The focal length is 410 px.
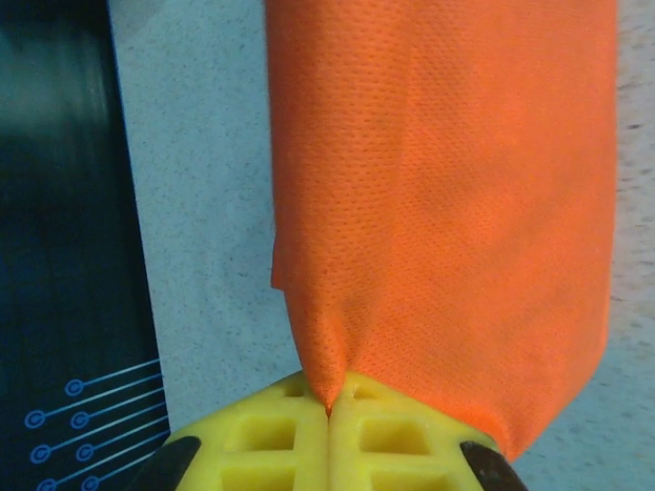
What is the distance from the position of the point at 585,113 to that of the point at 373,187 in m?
0.133

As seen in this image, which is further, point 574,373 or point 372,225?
point 574,373

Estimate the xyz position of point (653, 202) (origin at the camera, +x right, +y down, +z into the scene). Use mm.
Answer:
(141, -19, 176)

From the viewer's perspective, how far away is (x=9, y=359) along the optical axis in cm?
39.9

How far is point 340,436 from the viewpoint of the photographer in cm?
6.5

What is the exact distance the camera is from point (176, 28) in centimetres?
38.4

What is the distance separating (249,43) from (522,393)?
0.306 metres

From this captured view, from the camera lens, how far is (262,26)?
313 mm

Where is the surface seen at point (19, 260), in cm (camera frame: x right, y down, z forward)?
(-31.5, 1.5, 41.1)

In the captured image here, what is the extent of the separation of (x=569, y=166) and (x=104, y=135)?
49.1cm

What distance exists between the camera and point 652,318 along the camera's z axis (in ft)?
0.592

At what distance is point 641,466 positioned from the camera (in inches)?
7.46

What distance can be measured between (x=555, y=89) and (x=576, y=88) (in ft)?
0.049

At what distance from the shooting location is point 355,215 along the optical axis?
0.079m

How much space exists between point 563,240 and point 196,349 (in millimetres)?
371

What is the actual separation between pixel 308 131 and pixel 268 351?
0.996ft

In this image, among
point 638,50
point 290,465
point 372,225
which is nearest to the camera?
point 290,465

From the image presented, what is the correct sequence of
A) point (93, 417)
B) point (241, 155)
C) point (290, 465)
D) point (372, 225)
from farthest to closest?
point (93, 417) > point (241, 155) > point (372, 225) > point (290, 465)

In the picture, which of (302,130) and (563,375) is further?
(563,375)

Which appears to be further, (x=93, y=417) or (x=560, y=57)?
(x=93, y=417)

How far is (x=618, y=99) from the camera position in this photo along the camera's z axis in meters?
0.179

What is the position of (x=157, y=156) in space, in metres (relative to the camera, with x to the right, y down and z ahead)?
(-0.181, -0.095, 0.433)

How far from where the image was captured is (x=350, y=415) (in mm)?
71
